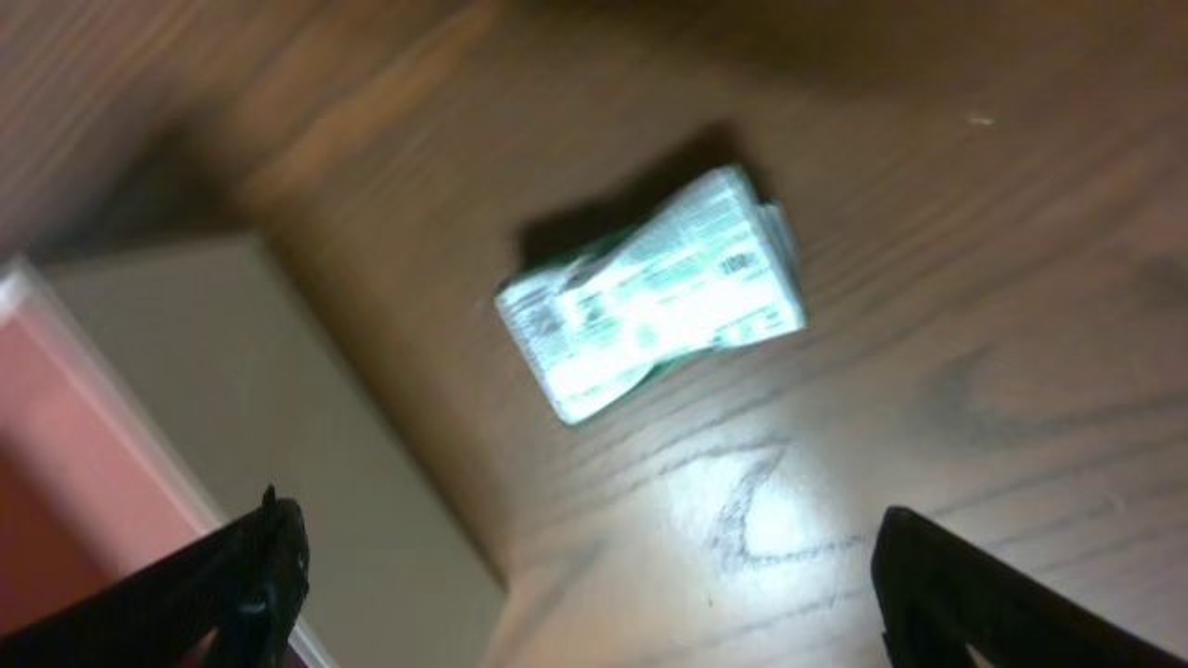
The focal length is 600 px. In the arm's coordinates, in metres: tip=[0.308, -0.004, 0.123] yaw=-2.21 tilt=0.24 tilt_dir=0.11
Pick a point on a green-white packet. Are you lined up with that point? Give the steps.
Green-white packet: pixel (687, 294)
Going straight down, the gripper lands at: (642, 361)
Error right in the image ≈ 0.013 m
Error up in the image ≈ 0.022 m
Image right, in the arm's axes = (cos(yaw), sin(yaw)) = (cos(-2.21), sin(-2.21)) = (-0.597, -0.803)
Image up, in the arm's axes = (-sin(yaw), cos(yaw)) = (0.803, -0.597)
Move = error right × image right + error up × image up = 0.013 × (-0.597, -0.803) + 0.022 × (0.803, -0.597) = (0.010, -0.024) m
Target = tip + move = (0.308, -0.004) + (0.010, -0.024) = (0.318, -0.028) m
Distance to move = √(0.010² + (-0.024)²) = 0.026 m
Lined up (within 0.02 m)? 0.026 ≥ 0.02, so no
